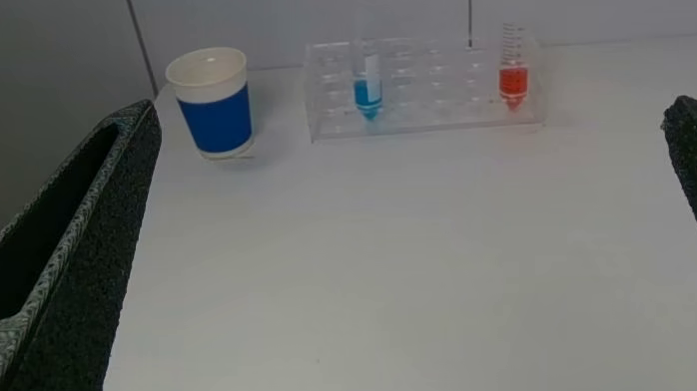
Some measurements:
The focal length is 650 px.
(1) Poking the blue-and-white paper cup so it drifts away from the blue-pigment tube seen at (368,89): left or right side, as the camera sees it?
a: right
b: left
Solution: a
(2) If the frame were rotated by two half-turns, where would the blue-pigment tube seen at (368,89) sit relative to the orange-red tube seen at (512,73), right or left?
a: left
b: right
Solution: a
(3) If the blue-and-white paper cup stays put and the orange-red tube seen at (512,73) is nudged so they touch, which way is the orange-red tube seen at (512,73) nudged, left or right, as the camera sees it?
a: right
b: left
Solution: b
